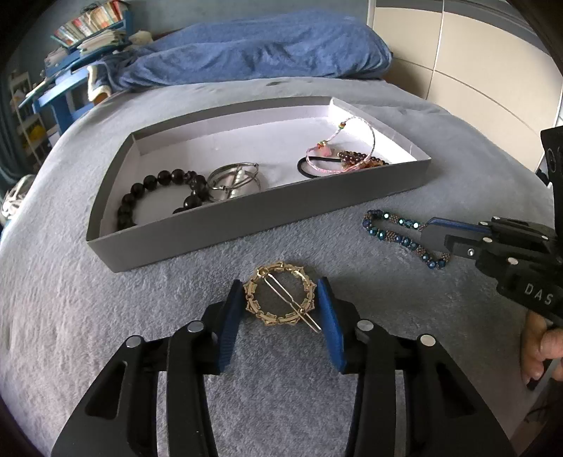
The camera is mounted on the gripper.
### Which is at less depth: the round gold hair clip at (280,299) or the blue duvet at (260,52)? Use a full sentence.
Between the round gold hair clip at (280,299) and the blue duvet at (260,52), the lens is nearest to the round gold hair clip.

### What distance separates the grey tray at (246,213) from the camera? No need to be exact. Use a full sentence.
The estimated depth of the grey tray at (246,213) from the camera is 13 cm.

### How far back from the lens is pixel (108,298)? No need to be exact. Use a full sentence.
In this image, the depth of pixel (108,298) is roughly 11 cm.

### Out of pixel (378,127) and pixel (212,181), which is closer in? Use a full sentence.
Of pixel (378,127) and pixel (212,181), the one in front from the camera's view is pixel (212,181).

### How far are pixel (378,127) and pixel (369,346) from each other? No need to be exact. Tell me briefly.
Pixel (378,127) and pixel (369,346) sit about 25 cm from each other.

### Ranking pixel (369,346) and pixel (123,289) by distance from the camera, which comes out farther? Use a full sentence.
Measured from the camera, the farther of pixel (369,346) and pixel (123,289) is pixel (123,289).

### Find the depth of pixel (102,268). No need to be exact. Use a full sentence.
In this image, the depth of pixel (102,268) is roughly 12 cm.

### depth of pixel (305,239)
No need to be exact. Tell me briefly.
The range from the camera to pixel (305,239) is 14 cm.

